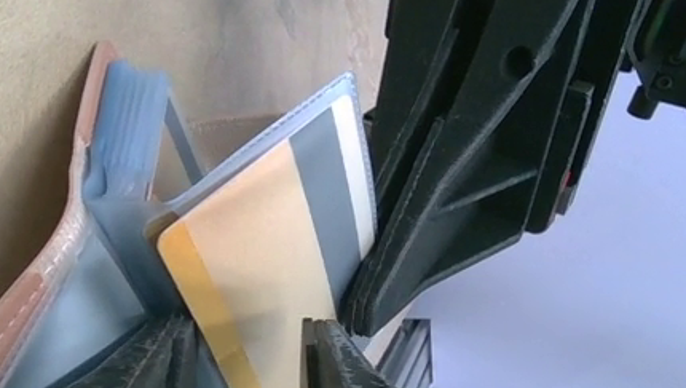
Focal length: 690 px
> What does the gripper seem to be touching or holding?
A black gripper finger appears to be against the edge of a clear sleeve with a striped card in it.
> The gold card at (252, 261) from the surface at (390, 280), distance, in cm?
4.7
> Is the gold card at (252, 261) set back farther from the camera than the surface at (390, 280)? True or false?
False.
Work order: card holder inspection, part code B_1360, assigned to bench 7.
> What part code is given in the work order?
The part code is B_1360.
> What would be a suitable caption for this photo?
A black robotic gripper reaches into a wallet-like holder with clear bluish sleeves and a striped card.
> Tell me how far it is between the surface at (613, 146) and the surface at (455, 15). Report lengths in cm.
55.1
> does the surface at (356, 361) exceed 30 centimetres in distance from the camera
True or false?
False.
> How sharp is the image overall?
The image is somewhat soft and low in detail, with the edges of objects looking a little blurred.
